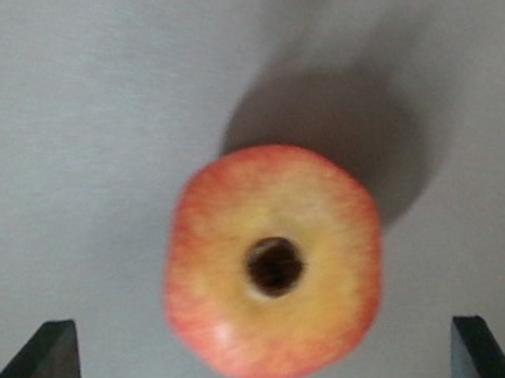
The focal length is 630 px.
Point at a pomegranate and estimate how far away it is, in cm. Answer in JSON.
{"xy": [272, 259], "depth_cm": 19.1}
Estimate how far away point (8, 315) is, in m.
0.28
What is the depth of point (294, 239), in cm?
18.6
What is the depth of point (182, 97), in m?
0.23
